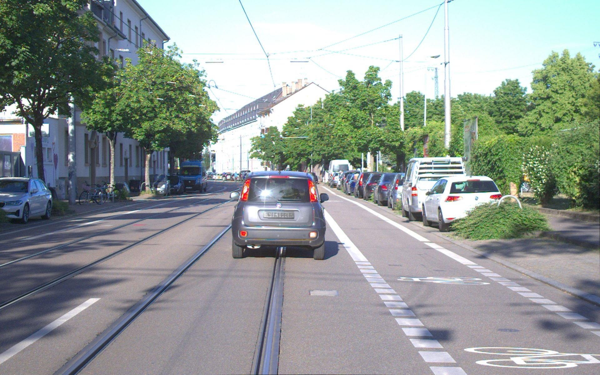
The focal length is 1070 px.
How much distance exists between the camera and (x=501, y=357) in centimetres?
905

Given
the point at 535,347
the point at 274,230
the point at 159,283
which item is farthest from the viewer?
the point at 274,230

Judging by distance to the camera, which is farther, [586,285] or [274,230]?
[274,230]

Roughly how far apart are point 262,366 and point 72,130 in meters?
50.6

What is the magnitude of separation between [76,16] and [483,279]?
22150 mm

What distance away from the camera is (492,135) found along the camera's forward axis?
142ft

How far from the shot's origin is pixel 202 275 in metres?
15.6

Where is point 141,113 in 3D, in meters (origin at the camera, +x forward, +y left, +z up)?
(56.17, 8.21, 3.66)

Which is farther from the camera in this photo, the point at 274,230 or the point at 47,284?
the point at 274,230

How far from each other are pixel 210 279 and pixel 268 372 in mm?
6770

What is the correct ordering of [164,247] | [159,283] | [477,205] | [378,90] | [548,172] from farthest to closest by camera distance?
[378,90] → [548,172] → [477,205] → [164,247] → [159,283]

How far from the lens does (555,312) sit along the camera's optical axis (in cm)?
1204

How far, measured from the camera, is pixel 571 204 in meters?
33.5

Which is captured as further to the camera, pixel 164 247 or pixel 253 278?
pixel 164 247

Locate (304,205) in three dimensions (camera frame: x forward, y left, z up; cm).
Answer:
(1753, -10, -36)

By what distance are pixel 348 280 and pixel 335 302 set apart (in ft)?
8.87

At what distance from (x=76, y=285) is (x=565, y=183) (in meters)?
22.8

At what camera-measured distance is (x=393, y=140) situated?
66458mm

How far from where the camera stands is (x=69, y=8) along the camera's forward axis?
111ft

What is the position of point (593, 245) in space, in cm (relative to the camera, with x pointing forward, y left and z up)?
(2122, -586, -121)

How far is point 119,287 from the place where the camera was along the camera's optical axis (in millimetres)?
13956

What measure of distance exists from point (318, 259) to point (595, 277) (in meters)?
4.73

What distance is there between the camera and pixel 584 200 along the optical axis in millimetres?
30756
